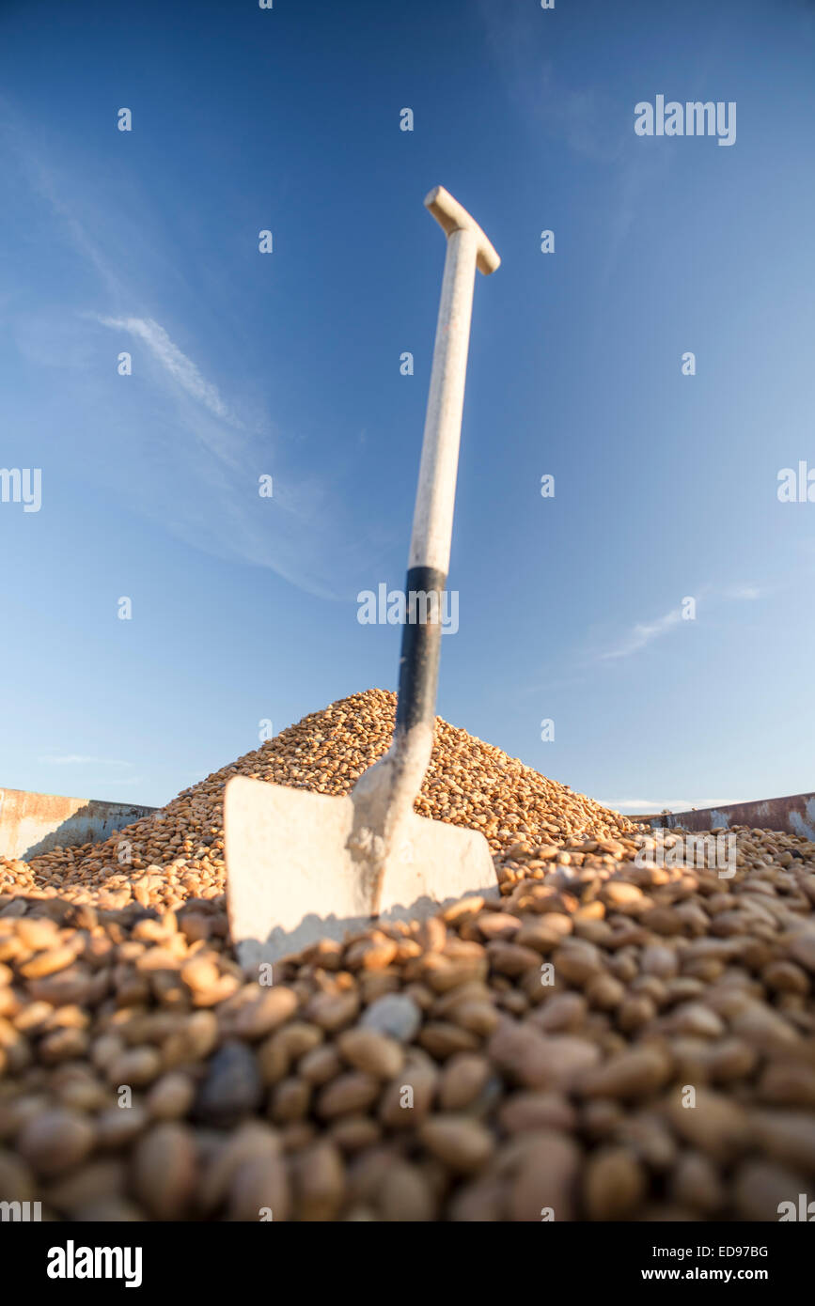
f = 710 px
What distance separates the metal shovel blade at 325,873 from the camera?
(A) 119.2 cm (B) 82.6 cm

B

The t-shaped handle grip or the shovel: which one is nearer the camera?
(A) the shovel (B) the t-shaped handle grip

A

Point 354,824 is further than point 6,1075 by how much?
(A) 36.3 cm (B) 21.7 cm

A

Please tell me the depth of the shovel handle at 438,464 as seen from the camera.
(A) 46.9 cm (B) 93.4 cm

B

